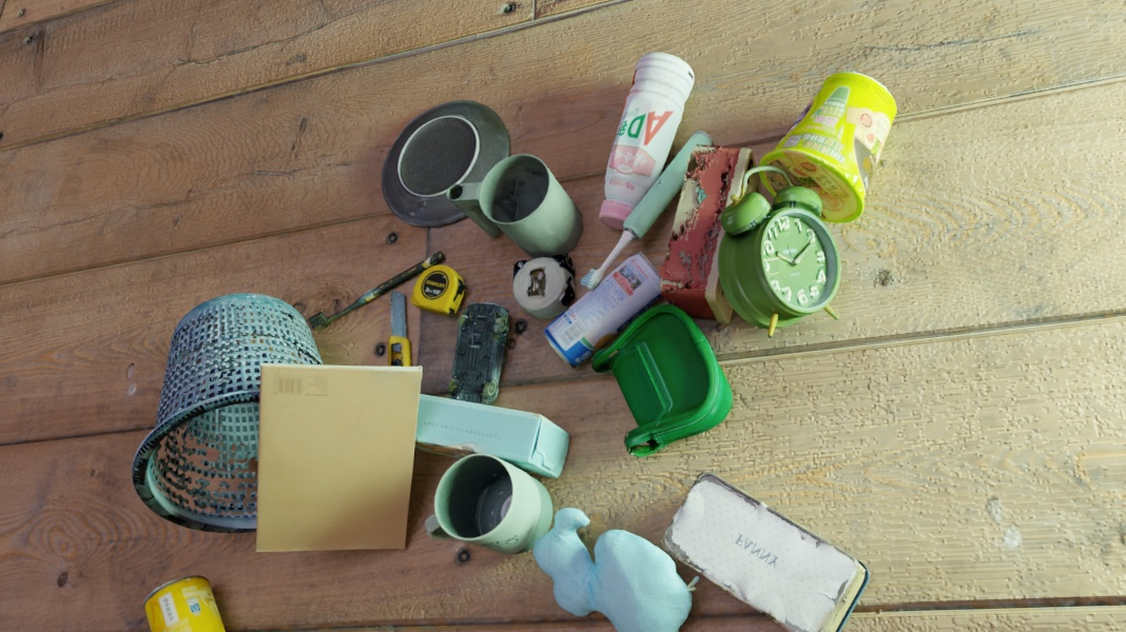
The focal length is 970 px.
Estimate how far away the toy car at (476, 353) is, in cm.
105.6
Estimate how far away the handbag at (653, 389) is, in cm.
95.4
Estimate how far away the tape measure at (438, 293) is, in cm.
111.0
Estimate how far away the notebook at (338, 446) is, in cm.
95.8
